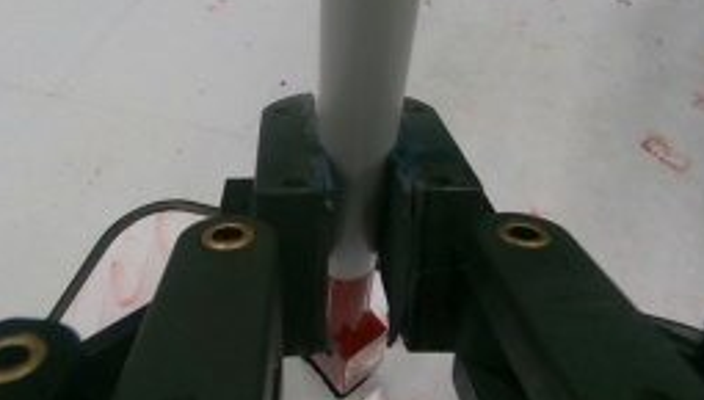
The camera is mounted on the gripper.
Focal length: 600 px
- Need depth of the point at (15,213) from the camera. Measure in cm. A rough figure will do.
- 17 cm
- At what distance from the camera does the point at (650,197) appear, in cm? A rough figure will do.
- 17 cm
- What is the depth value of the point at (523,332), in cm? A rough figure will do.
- 6 cm
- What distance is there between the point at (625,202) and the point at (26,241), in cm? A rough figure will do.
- 17 cm
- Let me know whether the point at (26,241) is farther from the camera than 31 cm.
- nope
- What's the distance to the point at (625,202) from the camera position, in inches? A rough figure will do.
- 7 in
